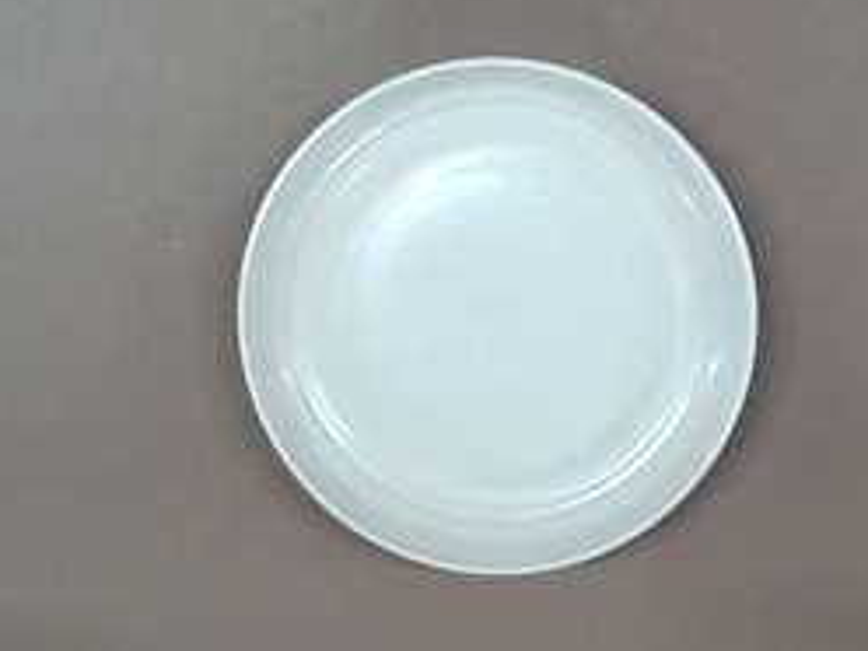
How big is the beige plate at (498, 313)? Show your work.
True size ≈ 20.0 cm
Edge pixels: (236, 316), (757, 316)
Size in pixels = 757 - 236 = 521 px
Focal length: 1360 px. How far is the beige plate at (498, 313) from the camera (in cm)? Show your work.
Depth = focal length * true size / size in pixels = 1360 * 20.0 / 521 = 52.2 cm
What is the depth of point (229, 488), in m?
0.559
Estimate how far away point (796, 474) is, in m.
0.551
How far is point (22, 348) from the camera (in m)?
0.550
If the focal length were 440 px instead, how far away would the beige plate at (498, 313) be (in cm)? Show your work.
Depth = focal length * true size / size in pixels = 440 * 20.0 / 521 = 16.9 cm
